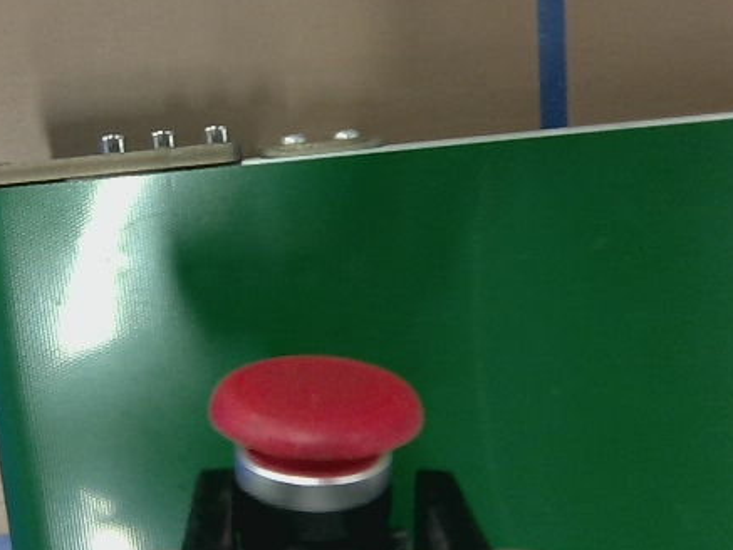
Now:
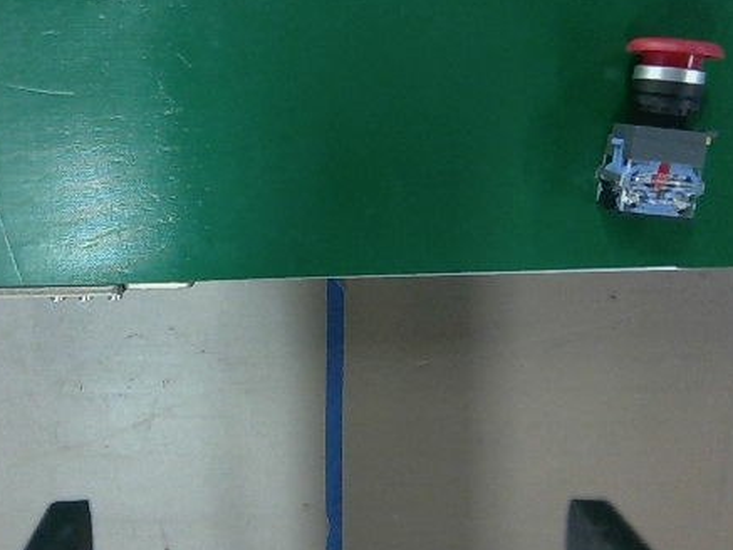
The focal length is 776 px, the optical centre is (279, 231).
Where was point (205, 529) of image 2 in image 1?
out of view
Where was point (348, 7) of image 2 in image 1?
[652, 202]
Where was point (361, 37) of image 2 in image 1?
[674, 248]
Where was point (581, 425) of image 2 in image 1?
out of view
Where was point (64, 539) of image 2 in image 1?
on the gripper
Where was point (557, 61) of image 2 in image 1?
out of view
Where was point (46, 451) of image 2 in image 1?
out of view
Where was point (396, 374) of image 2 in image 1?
out of view
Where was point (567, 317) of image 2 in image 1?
out of view
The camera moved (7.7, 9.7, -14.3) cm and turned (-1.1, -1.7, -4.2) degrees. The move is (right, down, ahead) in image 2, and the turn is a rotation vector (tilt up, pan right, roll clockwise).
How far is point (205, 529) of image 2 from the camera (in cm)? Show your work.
Same point in image 1: out of view, so can't triangulate
Depth ≈ 46.5 cm
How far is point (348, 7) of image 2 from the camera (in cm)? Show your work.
Same point in image 1: (652, 202)
Lens distortion: small
Without the rotation = (652, 202) rotated by (1.1, 1.7, 4.2) degrees = (683, 215)
Shift in x = 683 − 348 = 335 px
Pixels from centre = 683 − 279 = 404 px
Depth = (focal length × move right − pixels from centre × move ahead) / shift = (776 × 7.7 − 404 × (-14.3)) / 335 = (5975.2 − (-5777.2)) / 335 = 11752.4 / 335 = 35.1 cm
